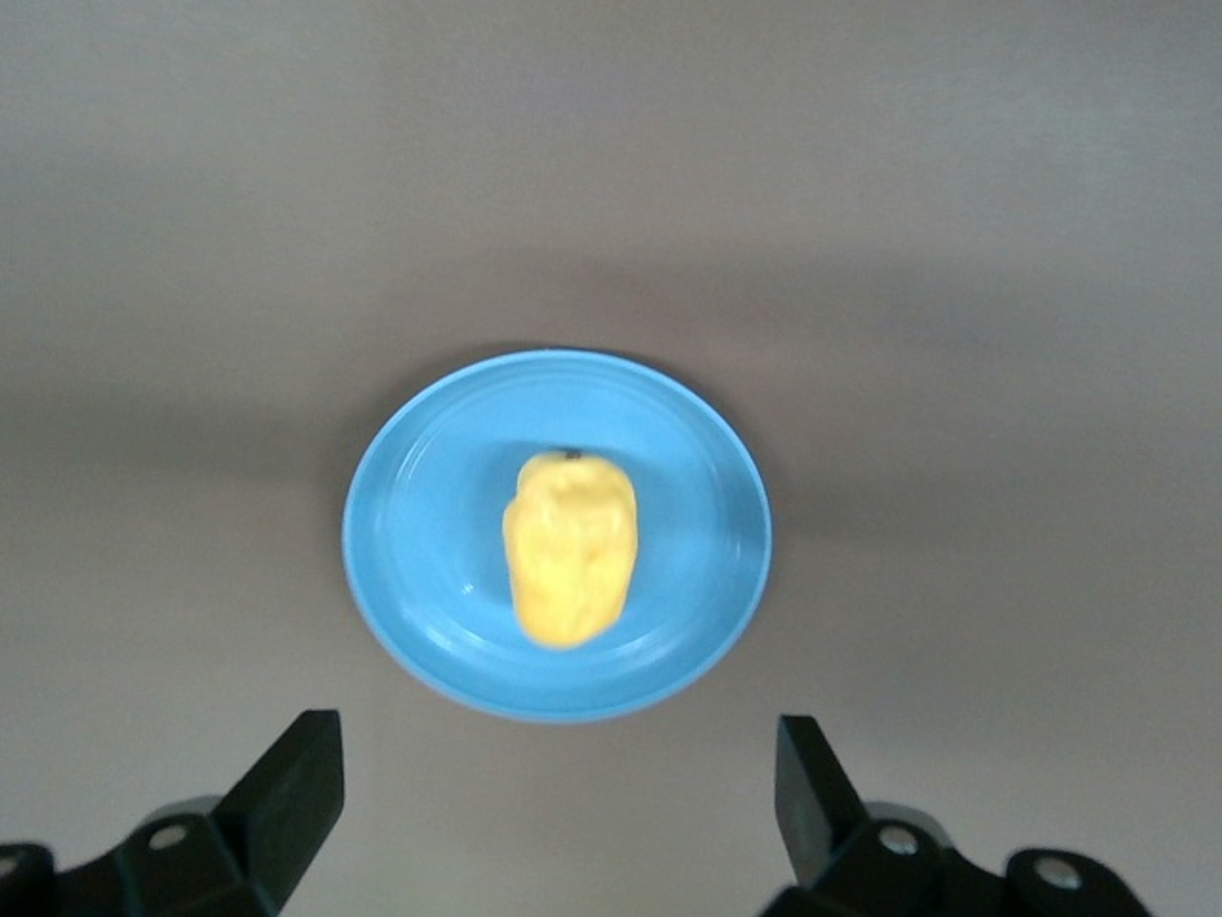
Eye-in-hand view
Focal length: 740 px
object length the potato seen at 569,549 - 84 mm.
breadth of the potato seen at 569,549 - 56 mm.
distance from camera to the potato seen at 569,549 - 305 mm.
